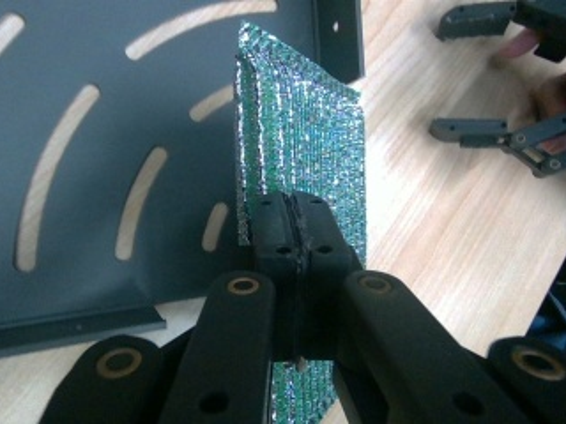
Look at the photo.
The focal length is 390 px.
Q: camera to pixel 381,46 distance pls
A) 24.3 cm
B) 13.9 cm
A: A
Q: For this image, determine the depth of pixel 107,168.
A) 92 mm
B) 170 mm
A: B
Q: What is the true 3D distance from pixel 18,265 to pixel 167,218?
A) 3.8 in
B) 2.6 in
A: B
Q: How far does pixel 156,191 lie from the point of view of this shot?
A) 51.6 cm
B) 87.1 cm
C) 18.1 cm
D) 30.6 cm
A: C
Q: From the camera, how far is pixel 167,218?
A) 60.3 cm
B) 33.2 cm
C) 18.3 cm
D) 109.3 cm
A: C
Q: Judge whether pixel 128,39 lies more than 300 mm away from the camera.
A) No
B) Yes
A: A
